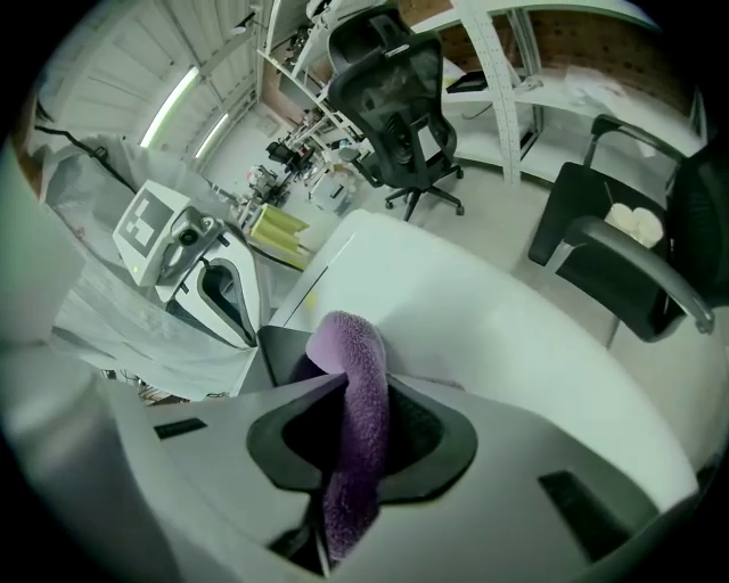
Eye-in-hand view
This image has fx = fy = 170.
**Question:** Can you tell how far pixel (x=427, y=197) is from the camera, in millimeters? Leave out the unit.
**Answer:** 1196

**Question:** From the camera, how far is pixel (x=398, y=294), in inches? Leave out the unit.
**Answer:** 7.1

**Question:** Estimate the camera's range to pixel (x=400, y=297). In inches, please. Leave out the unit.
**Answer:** 7.0

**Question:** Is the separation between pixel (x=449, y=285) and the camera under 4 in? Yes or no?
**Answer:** no

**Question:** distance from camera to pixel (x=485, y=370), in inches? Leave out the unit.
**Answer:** 4.4

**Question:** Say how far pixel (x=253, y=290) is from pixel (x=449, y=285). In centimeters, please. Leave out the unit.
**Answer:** 18.4

